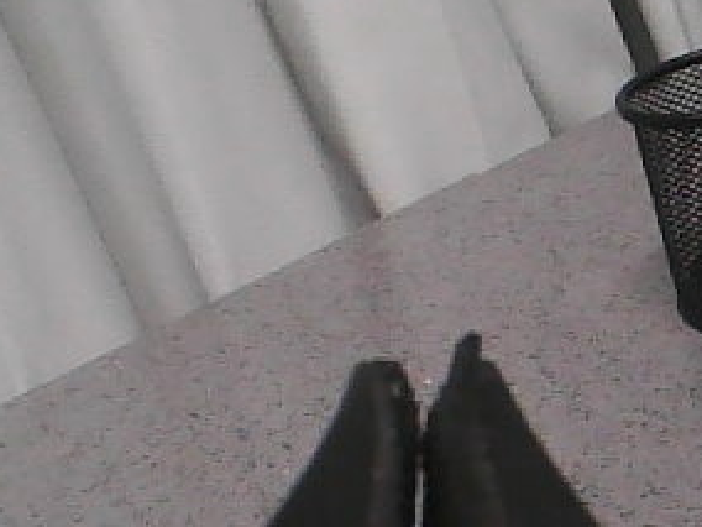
camera depth of point (97, 129) = 66 centimeters
point (283, 280) compared to point (124, 486), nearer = point (124, 486)
deeper of point (441, 340) and point (179, 317) = point (179, 317)
point (97, 129) / point (179, 317) distance = 11 centimeters
real distance point (441, 340) to point (283, 280) = 15 centimeters
point (372, 312) observed depth = 60 centimeters
sensor-to-point (334, 273) distance = 66 centimeters
dist point (334, 273) to point (372, 312) = 6 centimeters
